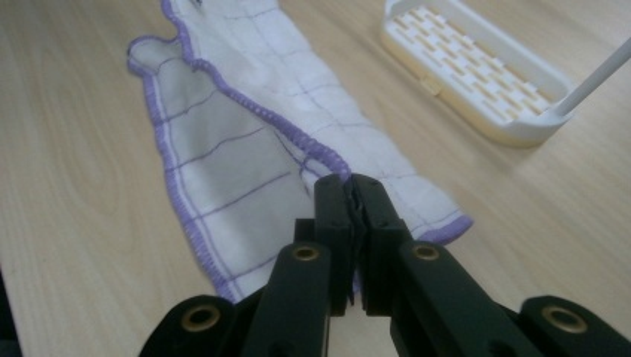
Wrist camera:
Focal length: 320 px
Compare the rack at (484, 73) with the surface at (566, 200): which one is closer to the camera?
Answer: Of the rack at (484, 73) and the surface at (566, 200), nearest the camera position is the surface at (566, 200).
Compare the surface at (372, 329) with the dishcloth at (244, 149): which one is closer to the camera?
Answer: Of the surface at (372, 329) and the dishcloth at (244, 149), nearest the camera position is the surface at (372, 329).
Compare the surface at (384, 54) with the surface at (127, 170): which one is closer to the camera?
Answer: Of the surface at (384, 54) and the surface at (127, 170), nearest the camera position is the surface at (127, 170).
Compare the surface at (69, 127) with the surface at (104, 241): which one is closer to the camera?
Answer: Of the surface at (69, 127) and the surface at (104, 241), nearest the camera position is the surface at (104, 241).
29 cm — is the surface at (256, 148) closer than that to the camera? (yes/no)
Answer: yes
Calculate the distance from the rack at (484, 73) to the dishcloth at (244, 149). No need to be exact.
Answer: The estimated distance from the dishcloth at (244, 149) to the rack at (484, 73) is 19 cm.
